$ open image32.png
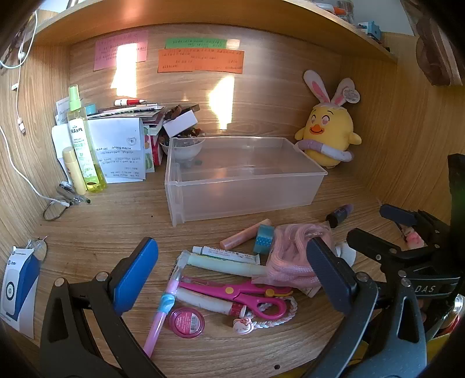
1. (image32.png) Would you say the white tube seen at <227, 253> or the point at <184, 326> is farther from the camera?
white tube seen at <227, 253>
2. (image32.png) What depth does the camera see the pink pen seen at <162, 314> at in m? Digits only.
0.133
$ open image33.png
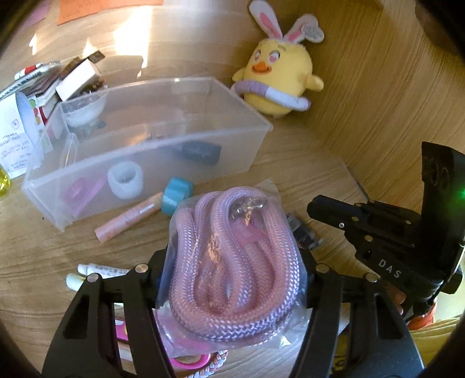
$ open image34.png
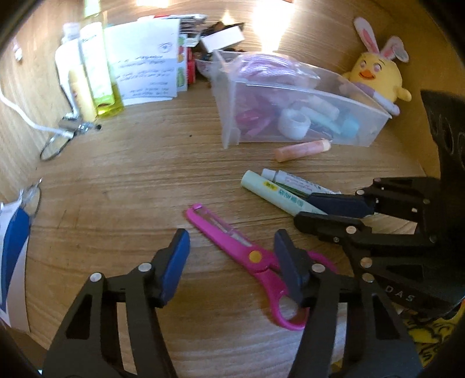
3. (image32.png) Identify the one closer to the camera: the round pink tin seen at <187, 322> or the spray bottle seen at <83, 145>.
round pink tin
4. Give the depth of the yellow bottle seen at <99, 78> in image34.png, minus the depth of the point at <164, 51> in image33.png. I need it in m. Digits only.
-0.093
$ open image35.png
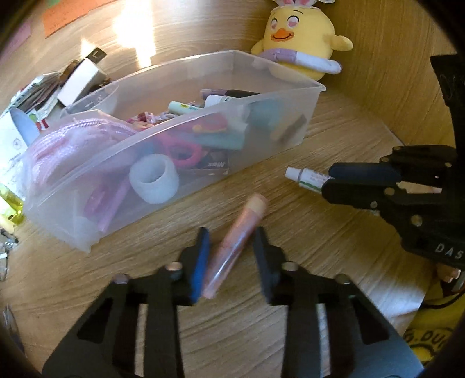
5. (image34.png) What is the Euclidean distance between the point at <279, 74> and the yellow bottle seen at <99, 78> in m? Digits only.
0.234
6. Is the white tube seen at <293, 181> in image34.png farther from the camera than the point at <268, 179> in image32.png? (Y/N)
N
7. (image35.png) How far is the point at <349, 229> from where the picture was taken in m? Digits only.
0.127
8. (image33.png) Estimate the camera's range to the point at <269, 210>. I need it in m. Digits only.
0.120
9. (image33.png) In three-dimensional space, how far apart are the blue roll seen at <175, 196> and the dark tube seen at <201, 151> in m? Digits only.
0.047
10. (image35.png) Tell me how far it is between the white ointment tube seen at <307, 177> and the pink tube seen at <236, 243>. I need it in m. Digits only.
0.074
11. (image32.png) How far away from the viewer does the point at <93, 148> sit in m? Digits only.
0.248
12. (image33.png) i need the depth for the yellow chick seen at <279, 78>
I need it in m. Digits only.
0.272
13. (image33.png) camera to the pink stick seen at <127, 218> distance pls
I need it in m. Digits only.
0.149
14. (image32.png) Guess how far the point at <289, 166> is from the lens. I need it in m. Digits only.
0.382
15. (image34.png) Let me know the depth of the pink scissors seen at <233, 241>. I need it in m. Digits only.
0.123
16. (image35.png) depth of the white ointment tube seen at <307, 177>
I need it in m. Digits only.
0.132
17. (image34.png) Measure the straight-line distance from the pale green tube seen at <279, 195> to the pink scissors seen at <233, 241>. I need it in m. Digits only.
0.052
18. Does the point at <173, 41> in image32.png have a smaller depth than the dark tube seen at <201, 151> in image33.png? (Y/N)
N
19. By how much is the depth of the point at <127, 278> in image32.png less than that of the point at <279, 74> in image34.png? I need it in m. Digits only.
0.063
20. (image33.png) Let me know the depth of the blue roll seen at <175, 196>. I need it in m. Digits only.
0.152
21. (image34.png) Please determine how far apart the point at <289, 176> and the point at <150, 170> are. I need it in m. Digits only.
0.130
